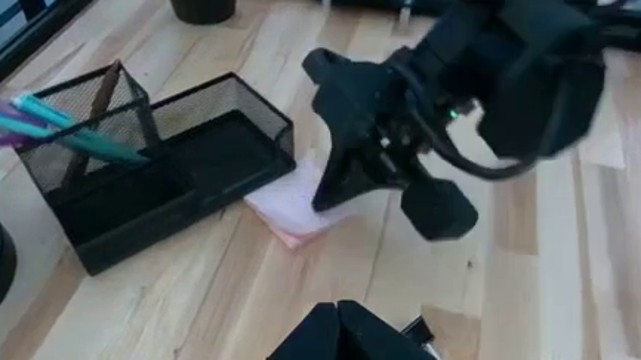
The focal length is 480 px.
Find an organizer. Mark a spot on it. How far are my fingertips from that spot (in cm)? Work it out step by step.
Where the fingertips would meet: at (339, 325), depth ≈ 11.0 cm
Organizer: at (210, 135), depth ≈ 47.8 cm
Ahead = object depth - fingertip depth = 47.8 - 11.0 = 36.8 cm
Right of the fingertips ≈ -9.4 cm
Down from the fingertips ≈ -12.4 cm
Total distance = √(ahead² + right² + down²) = √(36.8² + (-9.4)² + (-12.4)²) = 40.0 cm
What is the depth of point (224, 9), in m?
0.61
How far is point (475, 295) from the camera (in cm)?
38.2
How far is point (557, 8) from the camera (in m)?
0.23
